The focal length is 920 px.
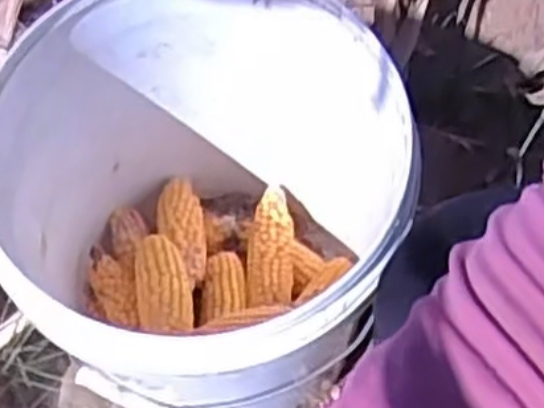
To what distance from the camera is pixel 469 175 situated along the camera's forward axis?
1.145 m

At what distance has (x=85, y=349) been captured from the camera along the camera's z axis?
0.585 m

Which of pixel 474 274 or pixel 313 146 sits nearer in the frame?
pixel 474 274

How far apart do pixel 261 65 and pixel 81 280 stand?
0.873 feet

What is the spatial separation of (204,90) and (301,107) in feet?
0.347

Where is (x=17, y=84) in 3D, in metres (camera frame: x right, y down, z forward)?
(-0.182, -0.086, 0.663)

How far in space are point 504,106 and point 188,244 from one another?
1.646 feet

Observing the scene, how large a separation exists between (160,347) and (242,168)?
0.394 metres

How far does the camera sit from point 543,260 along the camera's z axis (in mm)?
340

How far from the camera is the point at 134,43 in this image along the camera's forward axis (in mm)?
749

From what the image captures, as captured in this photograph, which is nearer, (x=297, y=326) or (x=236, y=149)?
(x=297, y=326)

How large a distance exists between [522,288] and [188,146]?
585 millimetres

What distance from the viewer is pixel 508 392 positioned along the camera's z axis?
0.320m

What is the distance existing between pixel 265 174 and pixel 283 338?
15.11 inches

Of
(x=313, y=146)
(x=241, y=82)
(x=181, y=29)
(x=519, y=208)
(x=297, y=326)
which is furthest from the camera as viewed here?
(x=313, y=146)

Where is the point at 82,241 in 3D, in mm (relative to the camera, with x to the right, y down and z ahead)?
(-179, 35, 876)

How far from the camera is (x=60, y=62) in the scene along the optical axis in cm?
70.5

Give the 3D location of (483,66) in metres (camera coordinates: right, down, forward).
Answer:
(0.304, -0.197, 1.312)

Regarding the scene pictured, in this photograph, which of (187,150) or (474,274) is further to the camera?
(187,150)

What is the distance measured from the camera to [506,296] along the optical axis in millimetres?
339

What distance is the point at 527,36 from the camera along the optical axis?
51.57 inches

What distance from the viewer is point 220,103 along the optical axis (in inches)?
33.29

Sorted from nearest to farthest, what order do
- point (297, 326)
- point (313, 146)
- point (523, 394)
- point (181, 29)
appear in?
point (523, 394) → point (297, 326) → point (181, 29) → point (313, 146)
